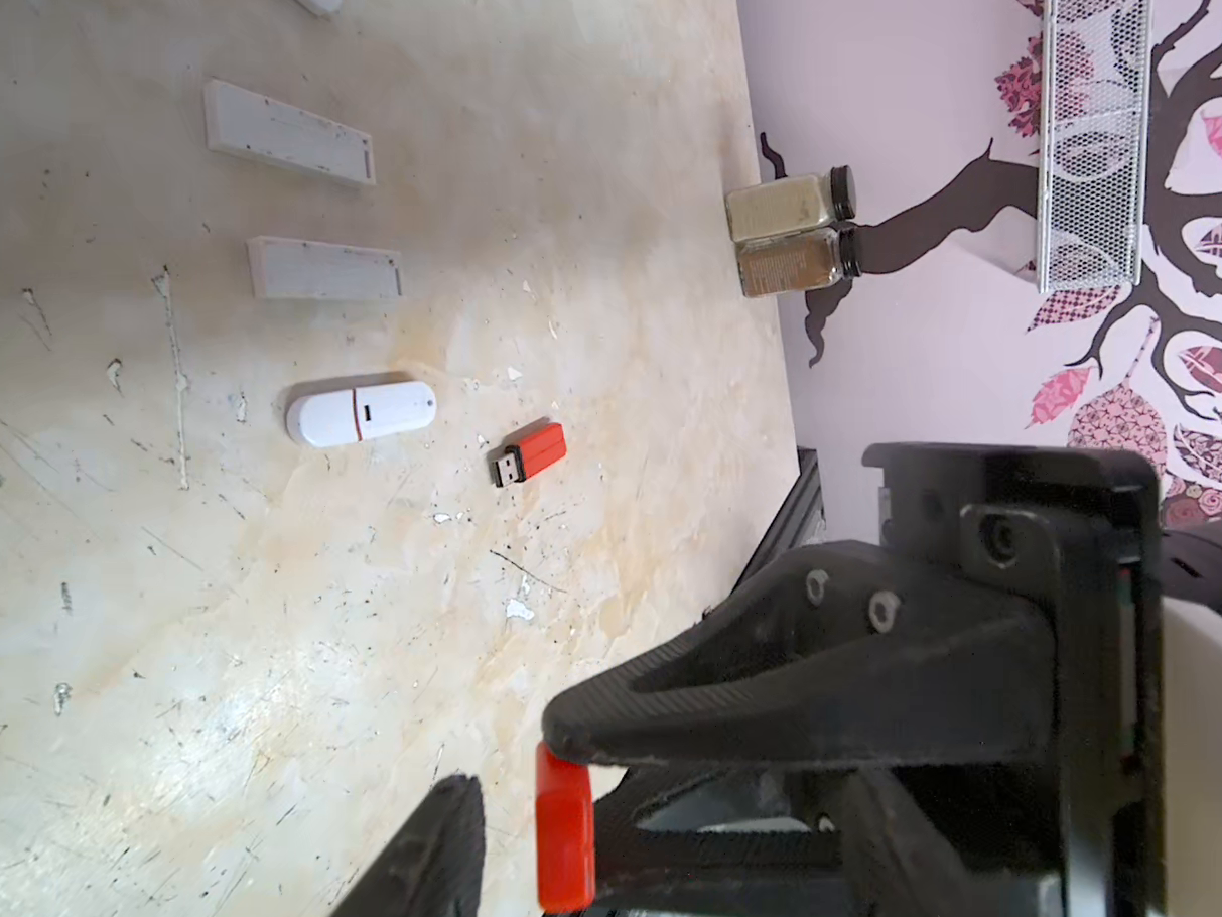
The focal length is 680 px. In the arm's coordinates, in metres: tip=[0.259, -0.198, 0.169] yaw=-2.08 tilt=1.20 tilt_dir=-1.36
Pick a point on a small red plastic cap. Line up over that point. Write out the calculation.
Small red plastic cap: pixel (565, 842)
Spot straight below the gripper: (577, 799)
Error right in the picture ≈ -0.002 m
Error up in the picture ≈ -0.005 m
Picture right, in the arm's axes = (cos(yaw), sin(yaw)) = (cos(-2.08), sin(-2.08)) = (-0.487, -0.873)
Picture up, in the arm's axes = (-sin(yaw), cos(yaw)) = (0.873, -0.487)
Move = error right * picture right + error up * picture up = -0.002 * (-0.487, -0.873) + (-0.005) * (0.873, -0.487) = (-0.003, 0.004) m
Goal = tip + move = (0.259, -0.198) + (-0.003, 0.004) = (0.256, -0.194) m
Length of the move = sqrt((-0.003)^2 + 0.004^2) = 0.005 m
Lined up to begin with (within 0.02 m)? 0.005 < 0.02, so yes
